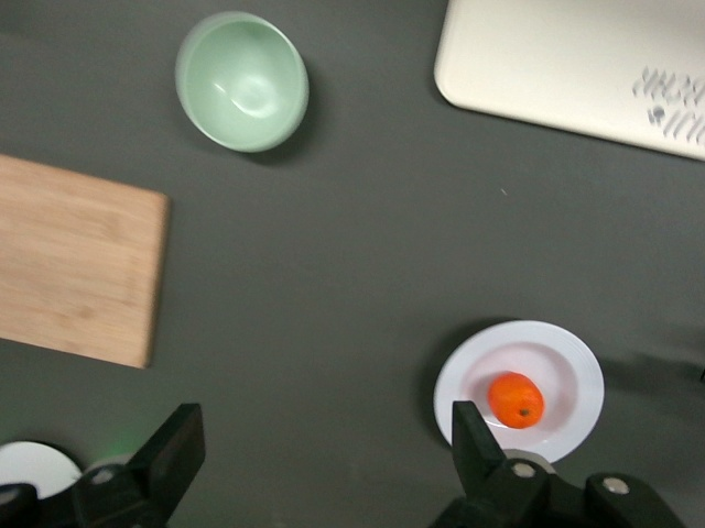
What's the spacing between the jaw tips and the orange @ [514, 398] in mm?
434 mm.
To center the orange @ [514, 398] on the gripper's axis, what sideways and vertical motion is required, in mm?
208 mm right, 132 mm down.
